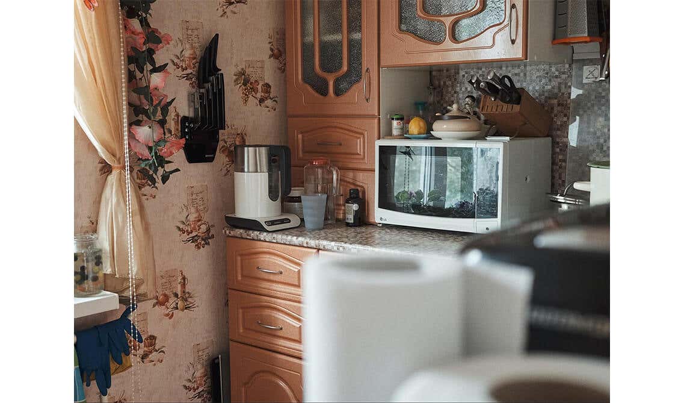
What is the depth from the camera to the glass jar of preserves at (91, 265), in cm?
194.3
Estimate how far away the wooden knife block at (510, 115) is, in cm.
220.9
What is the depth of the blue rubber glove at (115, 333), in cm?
213.9
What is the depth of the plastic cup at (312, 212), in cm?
231.4
